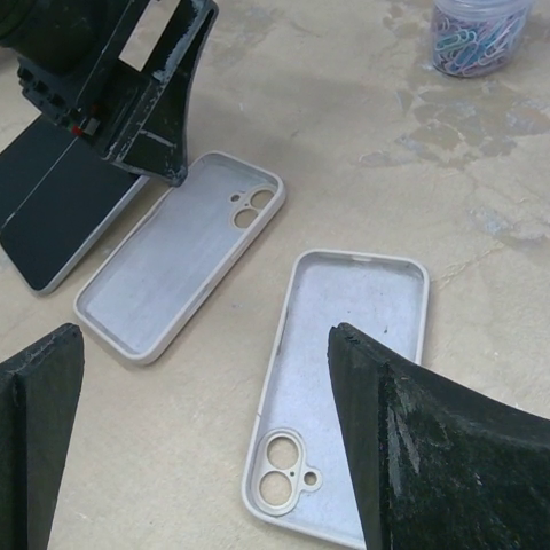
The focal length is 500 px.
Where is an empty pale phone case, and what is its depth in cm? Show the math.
Position in the image: (180, 258)
Edge pixels: (104, 341), (253, 165)
Span in pixels = √((253 - 104)² + (341 - 165)²) = 231 px
Physical span ≈ 15.4 cm
Depth = focal length × physical span / span in pixels = 500 × 15.4 / 231 = 33.3 cm
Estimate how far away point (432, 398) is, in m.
0.089
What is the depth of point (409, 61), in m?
0.356
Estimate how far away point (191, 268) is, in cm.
32.0
